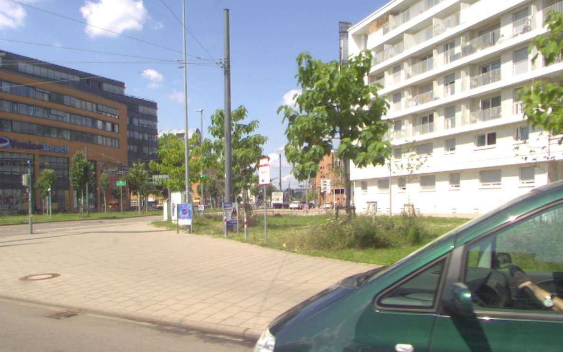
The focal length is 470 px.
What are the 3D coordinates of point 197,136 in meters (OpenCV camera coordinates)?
(-5.75, -2.56, 31.58)

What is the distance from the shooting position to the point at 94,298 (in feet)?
24.5

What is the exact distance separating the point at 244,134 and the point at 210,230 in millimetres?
4756

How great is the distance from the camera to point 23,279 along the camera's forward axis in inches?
365

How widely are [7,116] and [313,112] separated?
78863 mm

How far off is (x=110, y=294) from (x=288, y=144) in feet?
28.6

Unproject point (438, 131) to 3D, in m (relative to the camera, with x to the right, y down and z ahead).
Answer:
(14.22, -3.88, 43.66)

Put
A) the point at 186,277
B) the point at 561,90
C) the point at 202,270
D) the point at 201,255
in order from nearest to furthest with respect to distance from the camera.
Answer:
the point at 186,277, the point at 202,270, the point at 561,90, the point at 201,255

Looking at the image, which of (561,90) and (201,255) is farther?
(201,255)

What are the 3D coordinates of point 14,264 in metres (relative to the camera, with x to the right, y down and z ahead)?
(-6.74, 2.12, 11.32)

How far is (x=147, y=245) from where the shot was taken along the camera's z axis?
15.0m

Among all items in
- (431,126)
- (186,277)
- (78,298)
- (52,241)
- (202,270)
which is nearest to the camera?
(78,298)

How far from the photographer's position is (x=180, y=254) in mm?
12258

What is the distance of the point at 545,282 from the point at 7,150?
3478 inches

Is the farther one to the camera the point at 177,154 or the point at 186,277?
the point at 177,154

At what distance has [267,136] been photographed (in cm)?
2286

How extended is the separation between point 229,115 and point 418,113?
105ft

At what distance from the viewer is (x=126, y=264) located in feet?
35.5

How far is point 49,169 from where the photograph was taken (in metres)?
59.3

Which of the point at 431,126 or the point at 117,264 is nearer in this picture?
the point at 117,264

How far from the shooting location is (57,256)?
1258 centimetres

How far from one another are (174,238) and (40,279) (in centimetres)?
842

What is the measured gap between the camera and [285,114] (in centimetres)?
1473
